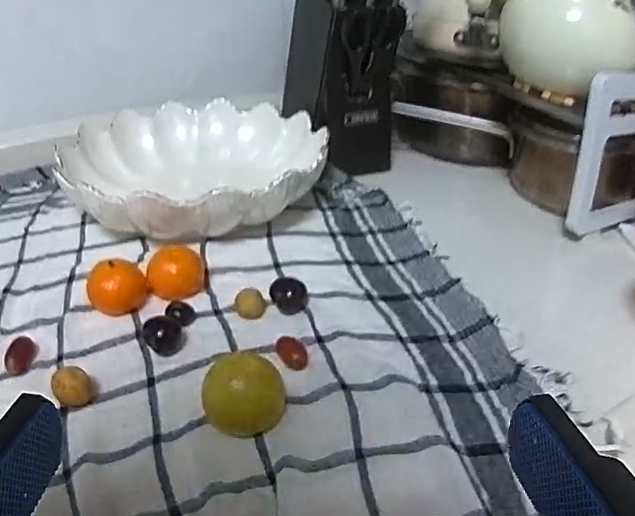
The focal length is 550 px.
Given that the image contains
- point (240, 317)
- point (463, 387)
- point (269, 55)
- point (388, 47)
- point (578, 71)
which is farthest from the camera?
point (269, 55)

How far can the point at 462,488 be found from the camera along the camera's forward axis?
272 mm

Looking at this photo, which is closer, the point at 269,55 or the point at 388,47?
the point at 388,47

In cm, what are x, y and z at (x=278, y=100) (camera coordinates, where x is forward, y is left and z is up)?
(75.9, 5.5, 22.5)

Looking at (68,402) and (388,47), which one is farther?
(388,47)

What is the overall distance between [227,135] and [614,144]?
0.444 m

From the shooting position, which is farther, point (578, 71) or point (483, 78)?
point (483, 78)

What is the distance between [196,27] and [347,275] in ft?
1.377

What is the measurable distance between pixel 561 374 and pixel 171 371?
269 mm

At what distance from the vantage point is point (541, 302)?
1.418 feet

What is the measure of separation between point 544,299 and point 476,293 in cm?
6.1

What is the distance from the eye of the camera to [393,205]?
22.19 inches

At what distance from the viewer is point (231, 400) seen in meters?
0.294

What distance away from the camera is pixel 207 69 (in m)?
0.702

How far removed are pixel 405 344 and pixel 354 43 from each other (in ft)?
1.079

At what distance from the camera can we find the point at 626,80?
439 mm

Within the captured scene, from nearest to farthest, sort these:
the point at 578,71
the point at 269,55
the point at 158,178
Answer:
1. the point at 578,71
2. the point at 158,178
3. the point at 269,55

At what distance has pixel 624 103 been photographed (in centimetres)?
45.5

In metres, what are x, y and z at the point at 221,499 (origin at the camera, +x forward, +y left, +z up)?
(0.267, 0.049, -0.129)

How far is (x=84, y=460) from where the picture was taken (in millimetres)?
280

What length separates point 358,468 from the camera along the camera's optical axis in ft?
0.951

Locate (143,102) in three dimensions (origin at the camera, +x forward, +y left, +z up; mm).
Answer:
(688, 233, 208)

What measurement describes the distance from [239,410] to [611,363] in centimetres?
27.3
